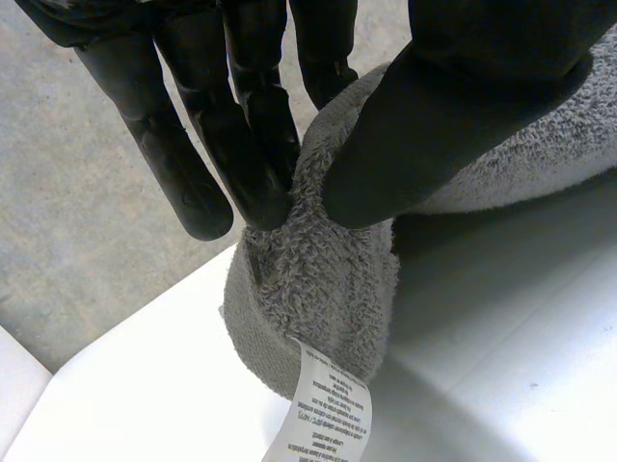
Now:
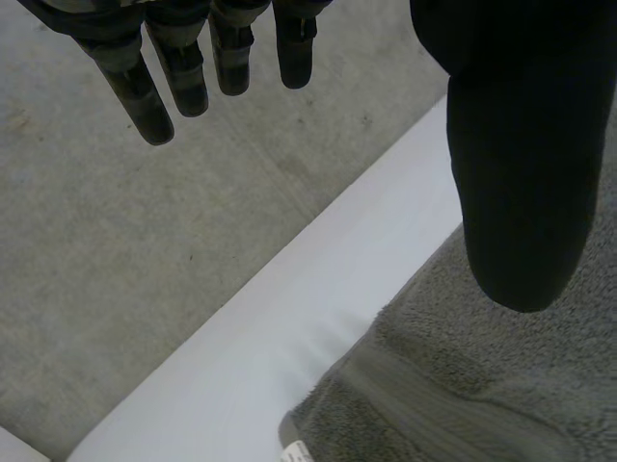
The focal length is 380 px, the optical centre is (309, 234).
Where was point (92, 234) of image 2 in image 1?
[107, 159]
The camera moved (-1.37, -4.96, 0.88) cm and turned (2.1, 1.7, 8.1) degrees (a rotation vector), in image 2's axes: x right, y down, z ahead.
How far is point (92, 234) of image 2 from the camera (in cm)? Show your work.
Match in image 1: (107, 159)
Lens distortion: small
Without the rotation = (107, 159) rotated by (-2.1, -1.7, -8.1) degrees = (86, 202)
Parallax in y = 202 - 234 = -32 px
Pixels from centre = 202 - 234 = -32 px
Depth = (focal length × move down - pixels from centre × move ahead) / parallax = (380 × (-4.96) - (-32) × 0.88) / (-32) = (-1884.8 - (-28.16)) / (-32) = -1856.64 / (-32) = 58.0 cm
